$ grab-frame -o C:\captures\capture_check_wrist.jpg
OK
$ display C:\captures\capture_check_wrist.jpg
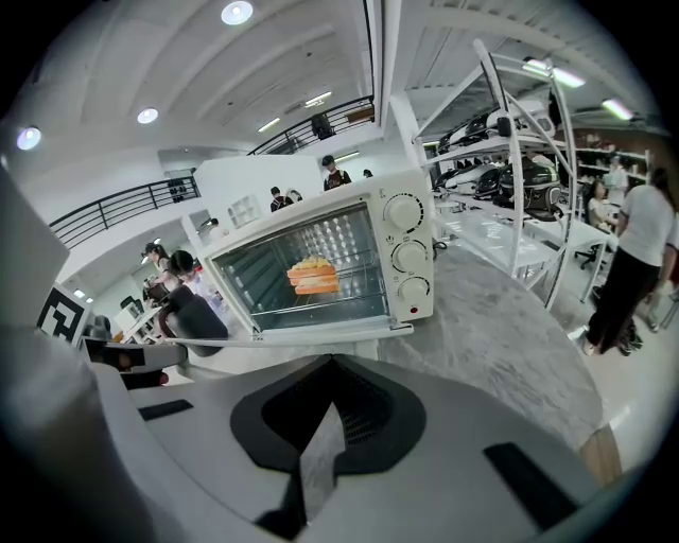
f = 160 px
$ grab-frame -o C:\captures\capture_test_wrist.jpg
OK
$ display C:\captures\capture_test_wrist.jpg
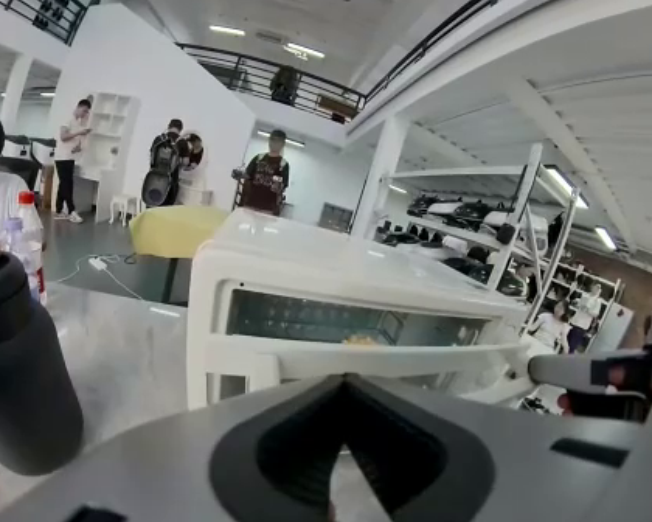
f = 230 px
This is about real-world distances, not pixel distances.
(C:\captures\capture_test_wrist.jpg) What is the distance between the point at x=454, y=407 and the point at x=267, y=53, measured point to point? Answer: 628 cm
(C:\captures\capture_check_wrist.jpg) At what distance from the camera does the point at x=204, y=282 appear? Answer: 60 cm
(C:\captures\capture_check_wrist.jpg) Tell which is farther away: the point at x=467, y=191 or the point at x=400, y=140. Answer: the point at x=400, y=140
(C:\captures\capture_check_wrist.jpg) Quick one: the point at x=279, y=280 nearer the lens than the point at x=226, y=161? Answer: yep
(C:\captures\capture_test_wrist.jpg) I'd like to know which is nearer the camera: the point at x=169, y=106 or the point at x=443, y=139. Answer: the point at x=169, y=106
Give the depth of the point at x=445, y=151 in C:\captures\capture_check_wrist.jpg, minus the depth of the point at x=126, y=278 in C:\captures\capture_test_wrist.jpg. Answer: -54 cm
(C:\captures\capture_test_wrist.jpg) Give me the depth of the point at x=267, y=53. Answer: 408 cm
